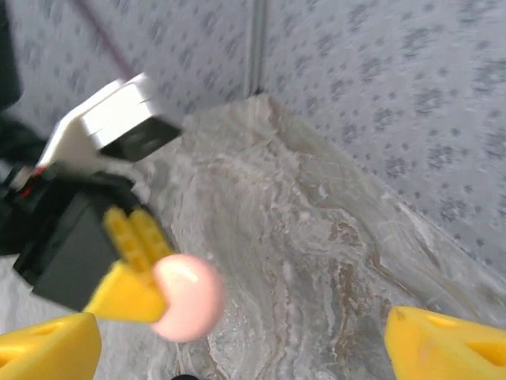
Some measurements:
I need to know whether the pink disc @ (190, 284) is less than 20cm from the hand's fingertips. Reply YES or NO.

YES

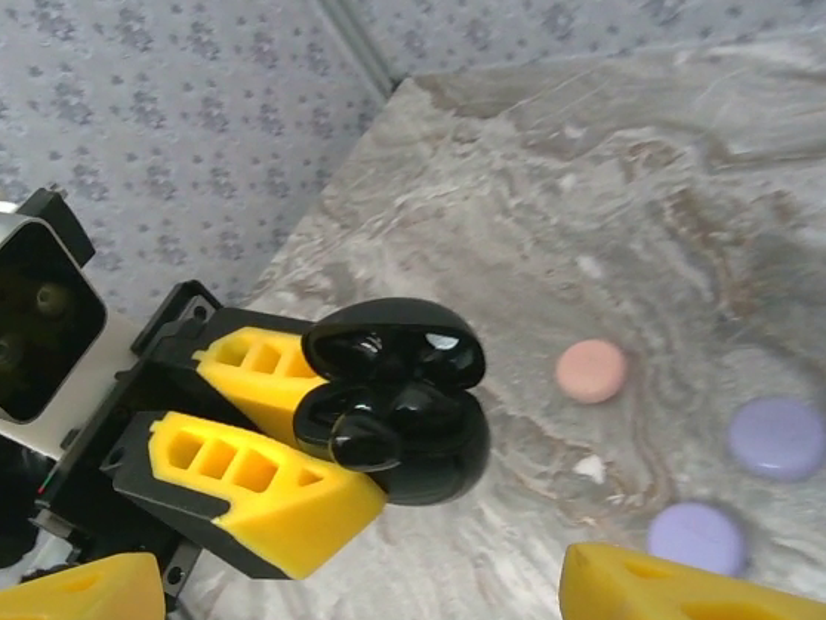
I need to know whether the pink round disc @ (591, 369) is less than 90cm from the hand's fingertips. Reply YES or NO.

YES

